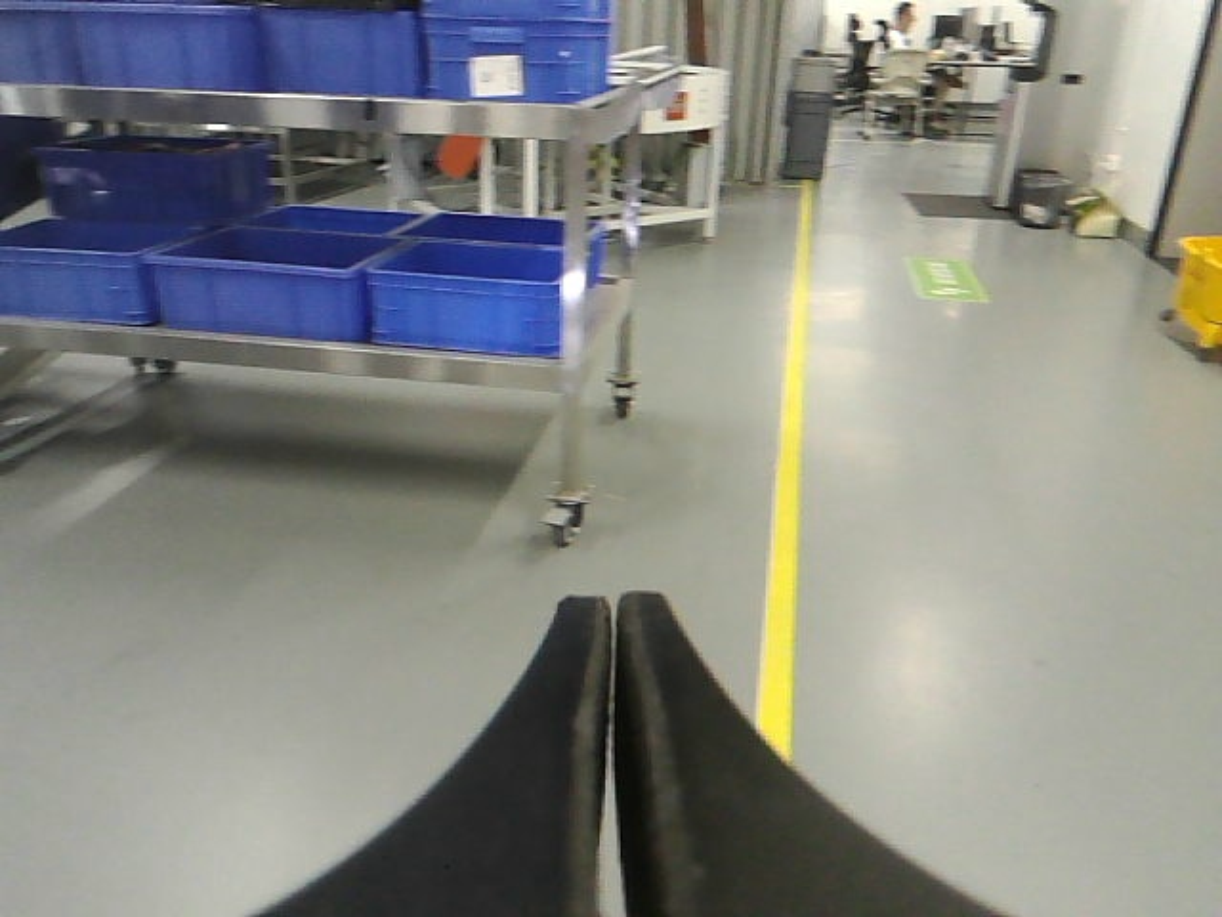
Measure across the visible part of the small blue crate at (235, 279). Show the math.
Real size ~ 47.7 cm
Endpoints: (154, 274), (365, 289)
Size in the image = sqrt((365 - 154)**2 + (289 - 274)**2) = 212 px
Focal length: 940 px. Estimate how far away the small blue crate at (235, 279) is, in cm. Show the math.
Distance = focal length * real size / size in the image = 940 * 47.7 / 212 = 211.5 cm
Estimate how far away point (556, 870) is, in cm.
6.2
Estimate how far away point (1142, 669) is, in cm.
171.1
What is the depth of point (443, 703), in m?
1.559
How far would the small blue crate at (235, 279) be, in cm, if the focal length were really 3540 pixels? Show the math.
Distance = focal length * real size / size in the image = 3540 * 47.7 / 212 = 796.5 cm
